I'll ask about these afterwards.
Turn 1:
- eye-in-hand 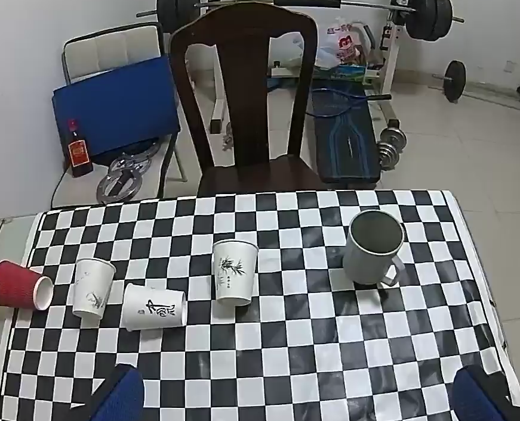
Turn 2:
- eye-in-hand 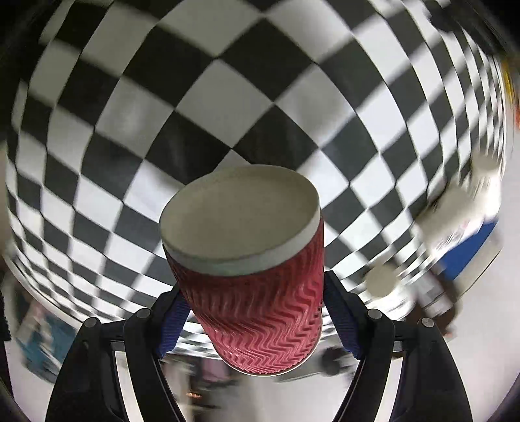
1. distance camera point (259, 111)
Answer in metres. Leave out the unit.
0.11
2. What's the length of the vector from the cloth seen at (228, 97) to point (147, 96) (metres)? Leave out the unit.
0.05
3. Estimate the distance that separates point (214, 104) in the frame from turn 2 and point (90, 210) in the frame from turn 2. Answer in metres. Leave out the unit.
0.14
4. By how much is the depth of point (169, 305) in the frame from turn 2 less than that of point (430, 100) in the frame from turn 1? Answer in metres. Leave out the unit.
2.05
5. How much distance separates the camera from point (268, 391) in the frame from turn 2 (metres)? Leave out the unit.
1.91
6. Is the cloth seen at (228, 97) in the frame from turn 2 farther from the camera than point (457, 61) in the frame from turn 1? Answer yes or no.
No
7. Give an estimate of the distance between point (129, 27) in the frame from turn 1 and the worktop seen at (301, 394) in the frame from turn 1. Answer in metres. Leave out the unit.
1.24
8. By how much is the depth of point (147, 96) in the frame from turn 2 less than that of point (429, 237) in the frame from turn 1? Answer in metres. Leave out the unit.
0.51
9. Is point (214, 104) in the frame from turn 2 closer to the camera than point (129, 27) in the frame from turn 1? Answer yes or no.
Yes
